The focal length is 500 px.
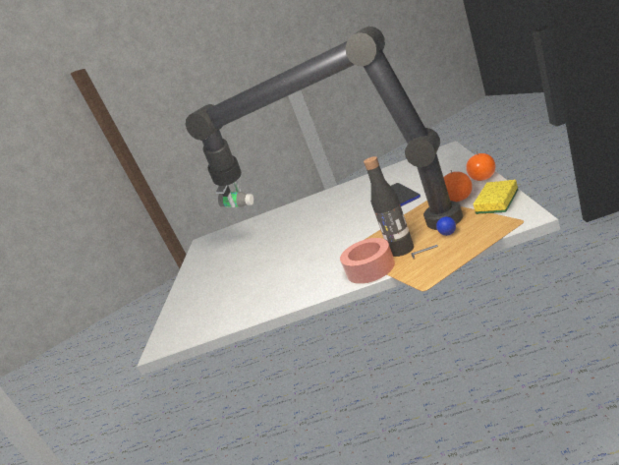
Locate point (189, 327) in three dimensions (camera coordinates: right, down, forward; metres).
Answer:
(-0.293, 0.232, 1.221)

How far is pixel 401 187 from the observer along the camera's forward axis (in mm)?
1481

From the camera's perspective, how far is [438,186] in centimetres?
114.5

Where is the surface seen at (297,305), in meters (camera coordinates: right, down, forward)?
(-0.027, 0.163, 1.124)

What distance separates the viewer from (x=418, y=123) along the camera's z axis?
1.096 metres

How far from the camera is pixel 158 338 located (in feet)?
4.039

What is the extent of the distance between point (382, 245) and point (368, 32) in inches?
17.66

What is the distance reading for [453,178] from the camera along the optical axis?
123.8 cm

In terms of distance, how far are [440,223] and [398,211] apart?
10.5cm

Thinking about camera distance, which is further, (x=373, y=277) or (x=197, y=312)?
(x=197, y=312)

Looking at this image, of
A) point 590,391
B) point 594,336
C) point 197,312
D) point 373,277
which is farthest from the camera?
point 594,336

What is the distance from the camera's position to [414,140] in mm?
1094

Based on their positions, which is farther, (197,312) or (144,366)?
(197,312)

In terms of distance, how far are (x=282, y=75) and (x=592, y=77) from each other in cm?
169.3

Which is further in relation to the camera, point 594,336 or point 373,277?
point 594,336

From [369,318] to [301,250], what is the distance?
1155mm

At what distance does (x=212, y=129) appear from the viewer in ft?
3.949

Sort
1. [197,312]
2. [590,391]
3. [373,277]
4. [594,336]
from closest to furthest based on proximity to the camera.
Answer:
[373,277] → [197,312] → [590,391] → [594,336]

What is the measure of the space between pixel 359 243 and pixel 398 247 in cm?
9.3

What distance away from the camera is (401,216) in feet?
3.645

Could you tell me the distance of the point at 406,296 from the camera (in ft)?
8.101

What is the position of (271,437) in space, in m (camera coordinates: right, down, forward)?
(-0.148, 0.806, 1.967)

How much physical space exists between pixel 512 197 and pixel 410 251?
0.278 meters
